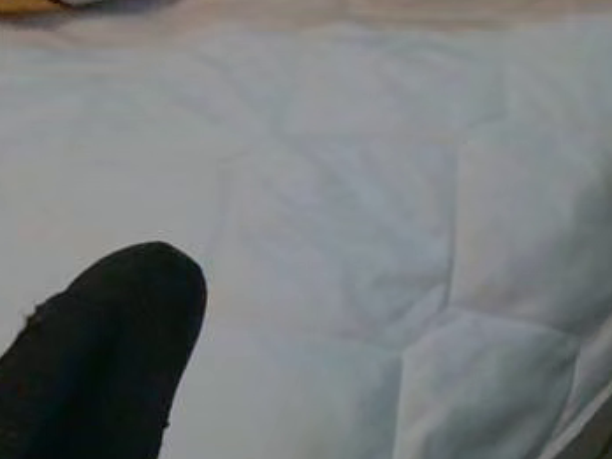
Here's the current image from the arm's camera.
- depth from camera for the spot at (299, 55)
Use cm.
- approx. 42.8cm
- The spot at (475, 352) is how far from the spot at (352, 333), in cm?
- approx. 6.1cm
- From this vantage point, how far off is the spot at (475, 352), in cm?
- approx. 33.4cm
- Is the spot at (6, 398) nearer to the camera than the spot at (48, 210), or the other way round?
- the spot at (6, 398)
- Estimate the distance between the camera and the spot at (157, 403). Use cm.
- approx. 8.7cm
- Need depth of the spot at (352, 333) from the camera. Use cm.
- approx. 32.3cm
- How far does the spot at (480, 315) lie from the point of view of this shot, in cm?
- approx. 33.8cm
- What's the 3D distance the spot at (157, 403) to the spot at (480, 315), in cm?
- approx. 27.2cm
